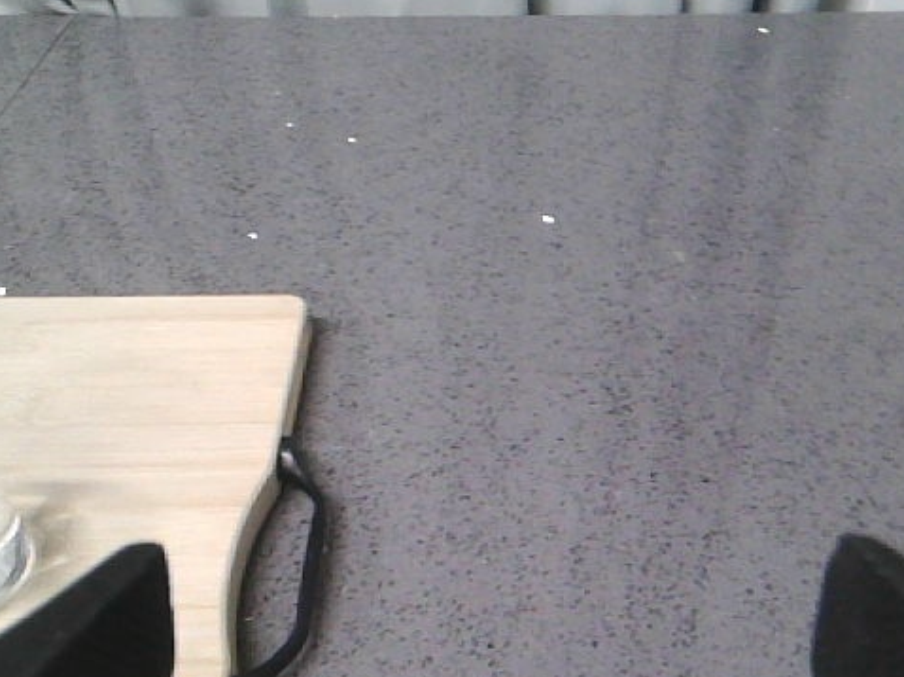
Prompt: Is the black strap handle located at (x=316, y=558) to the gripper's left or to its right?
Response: The black strap handle located at (x=316, y=558)? left.

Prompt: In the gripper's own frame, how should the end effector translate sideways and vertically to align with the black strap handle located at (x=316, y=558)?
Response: The gripper should go 66 mm to the left and 111 mm down.

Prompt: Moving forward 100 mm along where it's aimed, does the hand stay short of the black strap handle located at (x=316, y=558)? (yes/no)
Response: yes

